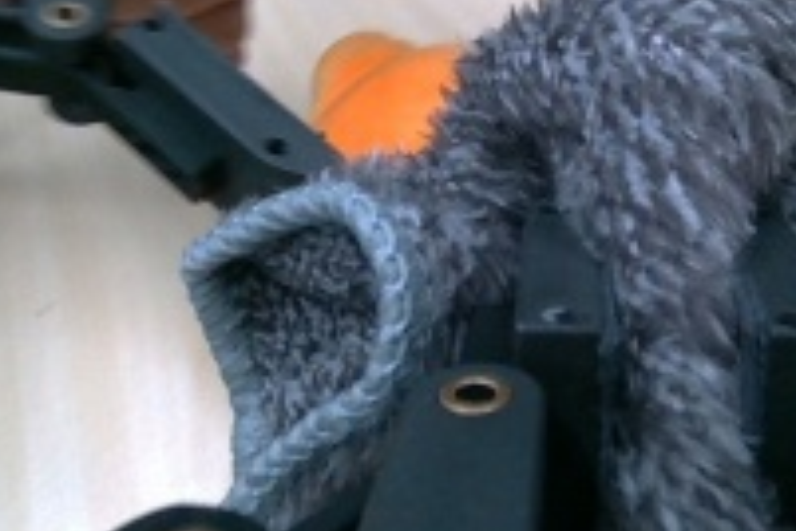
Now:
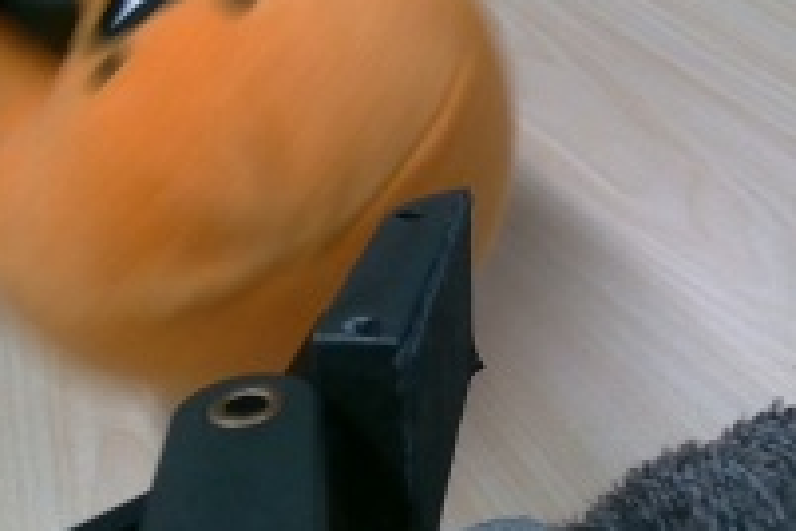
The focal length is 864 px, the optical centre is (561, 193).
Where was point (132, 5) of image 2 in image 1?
moved
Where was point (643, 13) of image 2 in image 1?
out of view
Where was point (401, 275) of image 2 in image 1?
on the gripper
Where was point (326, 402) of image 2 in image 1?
on the gripper
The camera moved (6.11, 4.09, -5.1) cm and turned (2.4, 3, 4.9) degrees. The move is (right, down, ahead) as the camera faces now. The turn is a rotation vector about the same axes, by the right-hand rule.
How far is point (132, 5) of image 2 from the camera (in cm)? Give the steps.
Match in image 1: it moved, so can't triangulate
Depth by eye ≈ 14.8 cm
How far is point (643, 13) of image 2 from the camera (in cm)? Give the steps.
Match in image 1: out of view, so can't triangulate
Depth by eye ≈ 36.1 cm
